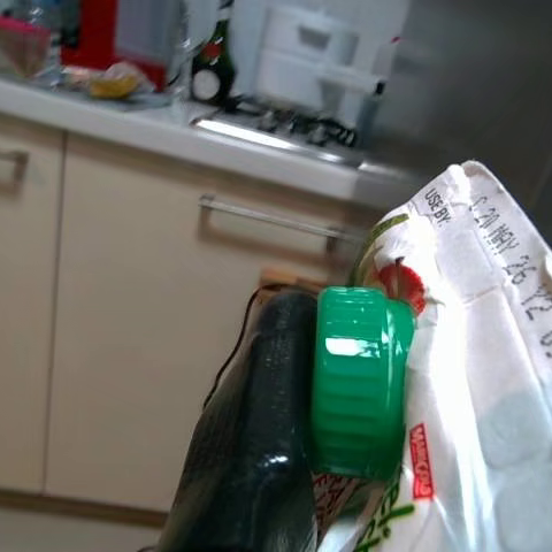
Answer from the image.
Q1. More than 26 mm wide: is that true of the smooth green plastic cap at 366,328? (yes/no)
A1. no

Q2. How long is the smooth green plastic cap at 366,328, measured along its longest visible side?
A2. approx. 28 mm

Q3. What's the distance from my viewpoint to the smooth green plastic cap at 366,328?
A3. approx. 68 mm

